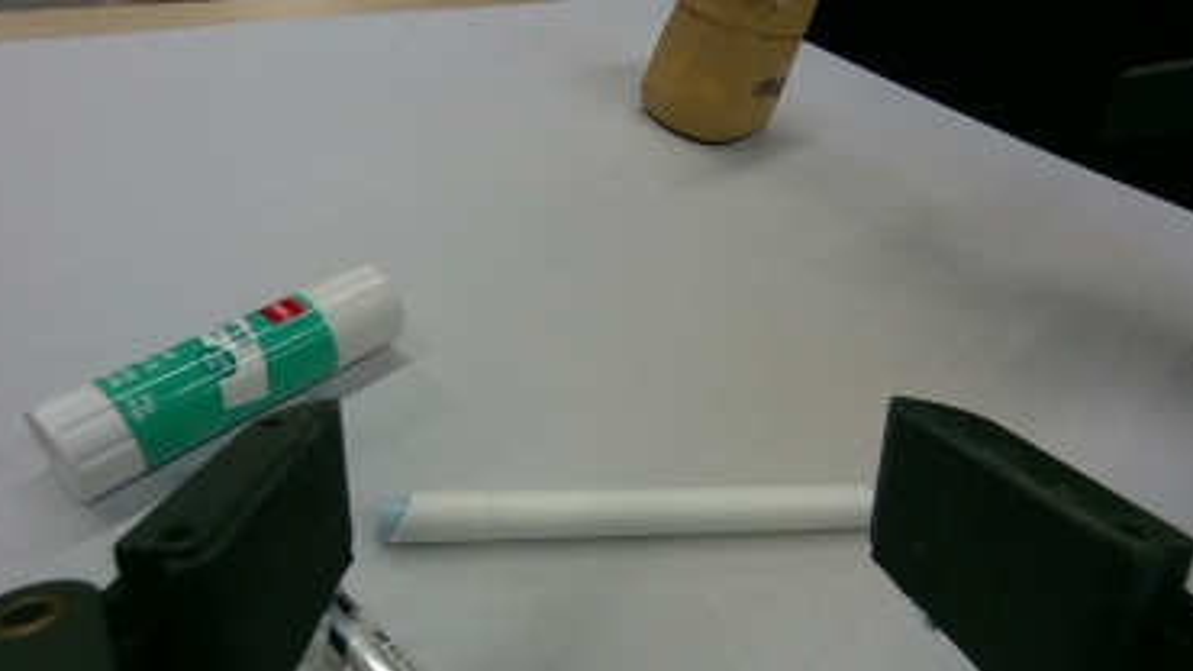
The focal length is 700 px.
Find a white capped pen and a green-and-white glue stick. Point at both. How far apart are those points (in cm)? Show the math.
White capped pen: at (623, 514), depth ≈ 18.6 cm
Green-and-white glue stick: at (220, 379), depth ≈ 17.6 cm
Offset in the image plane ≈ 10.8 cm
Depth offset = 18.6 - 17.6 = 1.0 cm
Distance = √(offset in the image plane² + depth offset²) = √(10.8² + 1.0²) = 10.8 cm
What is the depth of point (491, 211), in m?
0.299
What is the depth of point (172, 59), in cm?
34.7
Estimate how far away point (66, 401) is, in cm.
15.8
